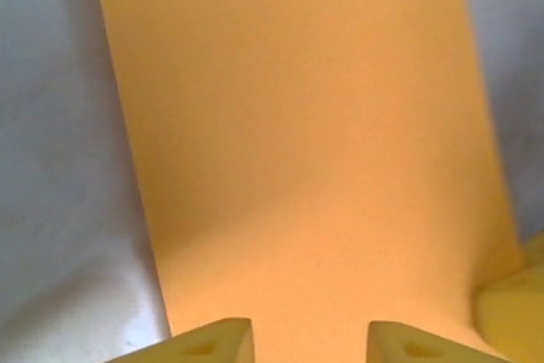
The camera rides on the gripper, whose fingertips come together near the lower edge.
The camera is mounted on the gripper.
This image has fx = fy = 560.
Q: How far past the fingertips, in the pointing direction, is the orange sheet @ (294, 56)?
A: approximately 53 mm
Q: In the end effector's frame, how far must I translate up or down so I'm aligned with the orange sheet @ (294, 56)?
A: 34 mm up
